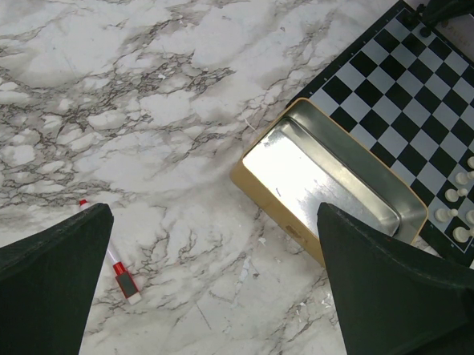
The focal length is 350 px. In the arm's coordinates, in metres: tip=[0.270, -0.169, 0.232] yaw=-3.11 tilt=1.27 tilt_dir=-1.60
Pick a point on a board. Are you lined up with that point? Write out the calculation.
Board: at (403, 90)
Where the gripper would land if lowered vertically: (178, 266)
Gap right in the picture ~ 0.284 m
Gap up in the picture ~ 0.230 m
Picture right, in the arm's axes = (cos(yaw), sin(yaw)) = (cos(-3.11), sin(-3.11)) = (-1.000, -0.032)
Picture up, in the arm's axes = (-sin(yaw), cos(yaw)) = (0.032, -1.000)
Move = gap right * picture right + gap up * picture up = 0.284 * (-1.000, -0.032) + 0.230 * (0.032, -1.000) = (-0.277, -0.239) m
Goal = tip + move = (0.270, -0.169) + (-0.277, -0.239) = (-0.007, -0.408) m
Distance to move = sqrt((-0.277)**2 + (-0.239)**2) = 0.366 m
Lined up (within 0.02 m)? 0.366 >= 0.02, so no
